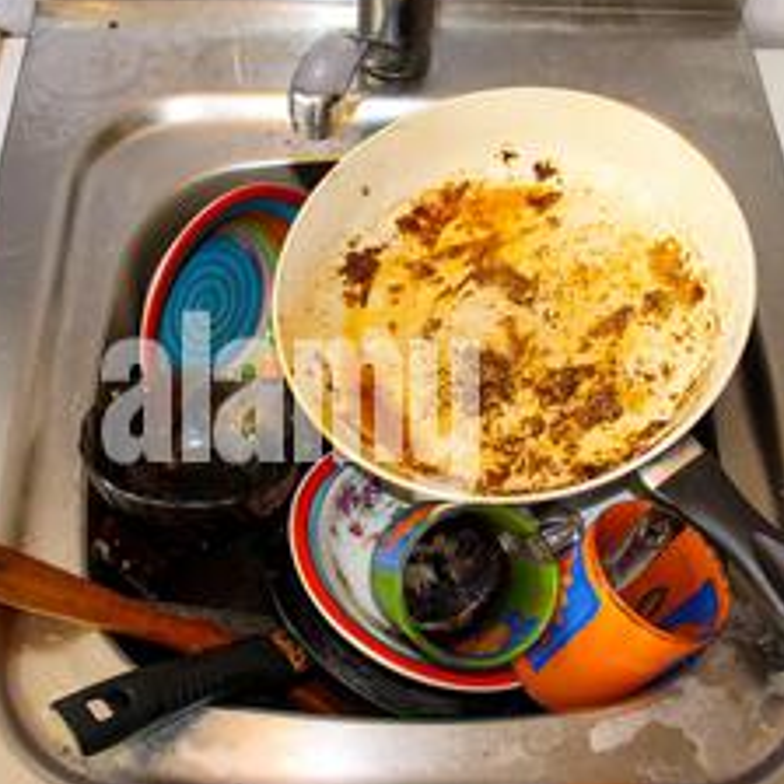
How wide does the orange mug measure (millimeters)? Tell me briefly.
78 millimeters
What's the depth to the wooden spoon (millimeters)? Tell me briefly.
926 millimeters or so.
Give me the longest visible dimension of the orange mug. In millimeters, please. Tell me briefly.
Approximately 115 millimeters.
